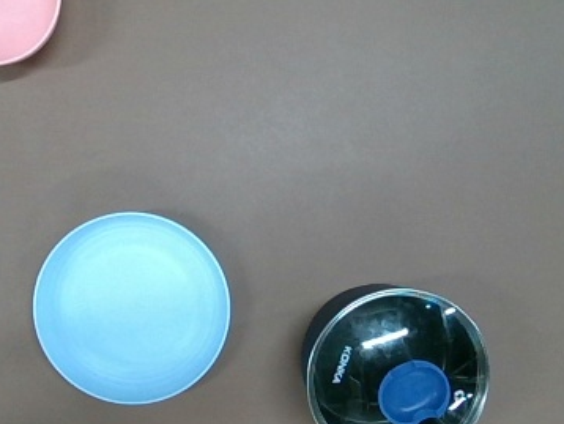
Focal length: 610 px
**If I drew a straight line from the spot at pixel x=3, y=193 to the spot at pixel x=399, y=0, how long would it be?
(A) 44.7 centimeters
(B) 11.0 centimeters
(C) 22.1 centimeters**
A

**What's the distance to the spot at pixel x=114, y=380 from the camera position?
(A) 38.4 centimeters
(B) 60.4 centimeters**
B

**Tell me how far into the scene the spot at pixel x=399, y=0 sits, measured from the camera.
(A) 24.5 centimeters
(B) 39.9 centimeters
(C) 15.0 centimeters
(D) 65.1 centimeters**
D

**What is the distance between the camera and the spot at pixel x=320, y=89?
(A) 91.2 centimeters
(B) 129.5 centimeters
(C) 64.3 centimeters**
C

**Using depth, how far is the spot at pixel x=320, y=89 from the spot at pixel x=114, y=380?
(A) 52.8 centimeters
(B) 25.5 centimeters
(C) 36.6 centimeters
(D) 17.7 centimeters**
C

